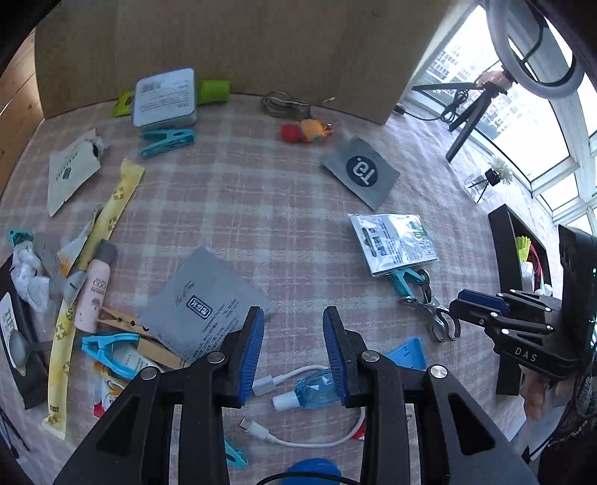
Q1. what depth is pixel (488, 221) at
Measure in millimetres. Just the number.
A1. 304

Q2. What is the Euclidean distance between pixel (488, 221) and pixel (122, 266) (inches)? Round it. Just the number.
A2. 20

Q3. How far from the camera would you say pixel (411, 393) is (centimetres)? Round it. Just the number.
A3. 6

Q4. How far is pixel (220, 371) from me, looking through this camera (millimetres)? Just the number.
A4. 70

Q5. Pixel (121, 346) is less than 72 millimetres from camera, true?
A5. No

